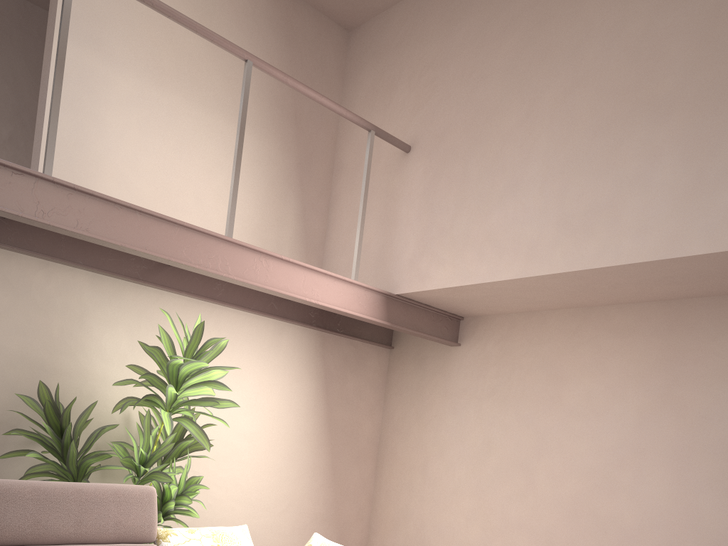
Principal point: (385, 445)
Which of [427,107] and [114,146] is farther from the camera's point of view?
[427,107]

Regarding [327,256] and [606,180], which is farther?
[327,256]

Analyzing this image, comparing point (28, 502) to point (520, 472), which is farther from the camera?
point (520, 472)

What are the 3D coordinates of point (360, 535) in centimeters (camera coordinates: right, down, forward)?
(-20, 72, 509)

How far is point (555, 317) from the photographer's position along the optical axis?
13.4ft

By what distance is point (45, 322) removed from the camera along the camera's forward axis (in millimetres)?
3433

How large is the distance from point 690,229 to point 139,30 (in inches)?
128

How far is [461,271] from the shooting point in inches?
148

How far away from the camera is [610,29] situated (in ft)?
10.5

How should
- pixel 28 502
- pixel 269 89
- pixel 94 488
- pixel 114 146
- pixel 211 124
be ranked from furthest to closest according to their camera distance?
pixel 269 89, pixel 211 124, pixel 114 146, pixel 94 488, pixel 28 502

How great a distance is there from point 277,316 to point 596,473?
2315 millimetres

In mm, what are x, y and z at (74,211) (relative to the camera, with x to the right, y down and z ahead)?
(-1369, -1027, 2832)

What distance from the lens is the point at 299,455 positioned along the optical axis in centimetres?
463

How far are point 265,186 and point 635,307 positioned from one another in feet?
8.34

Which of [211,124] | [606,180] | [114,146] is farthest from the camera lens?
[211,124]

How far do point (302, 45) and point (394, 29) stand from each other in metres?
0.65

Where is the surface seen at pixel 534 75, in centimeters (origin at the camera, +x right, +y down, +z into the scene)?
(81, -201, 350)

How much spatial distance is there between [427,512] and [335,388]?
115 centimetres

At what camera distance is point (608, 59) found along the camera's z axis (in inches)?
125

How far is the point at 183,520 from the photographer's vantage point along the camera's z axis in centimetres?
406

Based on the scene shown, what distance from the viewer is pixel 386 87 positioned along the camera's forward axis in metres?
4.39

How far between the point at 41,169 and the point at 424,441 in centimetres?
291

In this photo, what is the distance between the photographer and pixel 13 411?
3121 millimetres
